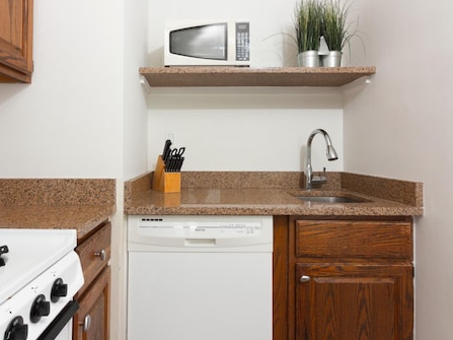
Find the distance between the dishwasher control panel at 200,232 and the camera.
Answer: 162.4cm.
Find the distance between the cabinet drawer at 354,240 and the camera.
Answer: 160.4cm.
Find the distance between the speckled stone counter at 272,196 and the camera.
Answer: 196.6cm.
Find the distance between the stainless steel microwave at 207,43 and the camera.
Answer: 194.1cm.
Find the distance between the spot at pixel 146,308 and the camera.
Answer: 162.1cm.
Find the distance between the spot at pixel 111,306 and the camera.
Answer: 157.3cm.
